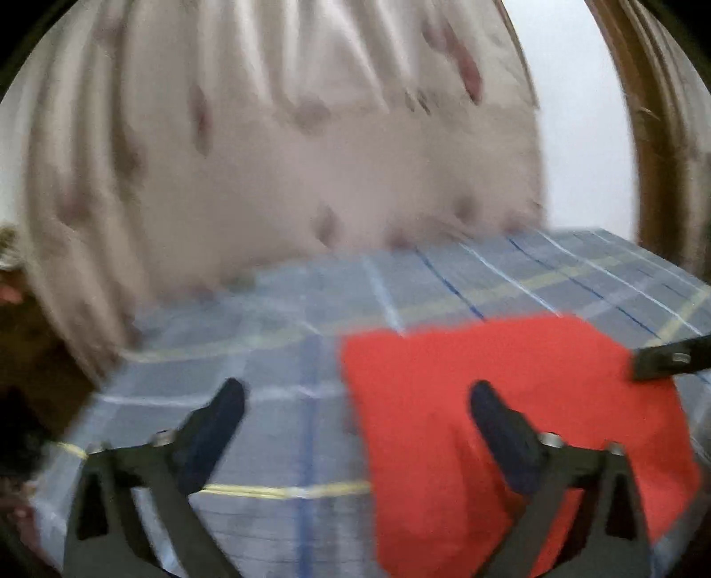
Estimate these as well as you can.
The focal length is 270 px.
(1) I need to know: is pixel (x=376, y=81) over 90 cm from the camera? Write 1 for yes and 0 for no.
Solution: 0
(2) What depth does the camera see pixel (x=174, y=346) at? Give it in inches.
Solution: 16.9
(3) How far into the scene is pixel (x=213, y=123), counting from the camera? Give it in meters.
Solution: 0.406
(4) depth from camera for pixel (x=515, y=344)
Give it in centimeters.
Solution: 21.6
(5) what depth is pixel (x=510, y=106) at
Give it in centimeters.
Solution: 44.9
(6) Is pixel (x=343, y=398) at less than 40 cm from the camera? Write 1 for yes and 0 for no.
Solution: 1
